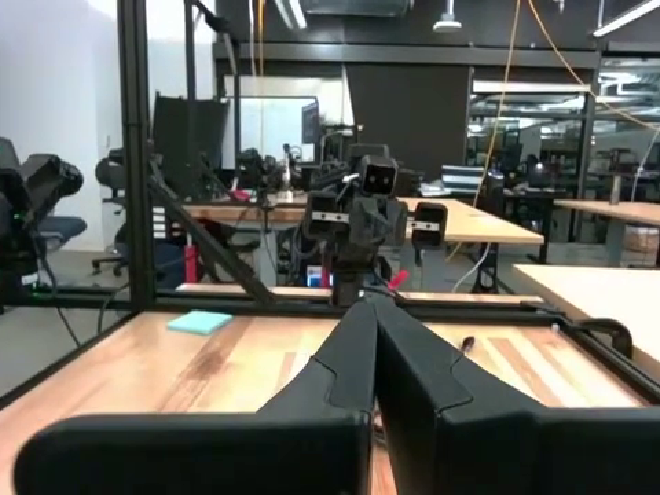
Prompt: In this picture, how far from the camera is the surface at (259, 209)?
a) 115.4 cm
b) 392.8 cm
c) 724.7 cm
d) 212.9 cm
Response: d)

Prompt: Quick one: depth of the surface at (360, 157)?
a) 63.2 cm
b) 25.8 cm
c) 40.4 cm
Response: a)

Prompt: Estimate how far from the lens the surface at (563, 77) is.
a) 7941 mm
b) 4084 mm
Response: b)

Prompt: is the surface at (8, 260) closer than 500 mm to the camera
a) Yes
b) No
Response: b)

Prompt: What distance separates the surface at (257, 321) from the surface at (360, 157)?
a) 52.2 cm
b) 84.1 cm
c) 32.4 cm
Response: c)

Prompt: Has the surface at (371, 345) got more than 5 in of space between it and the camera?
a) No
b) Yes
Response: a)

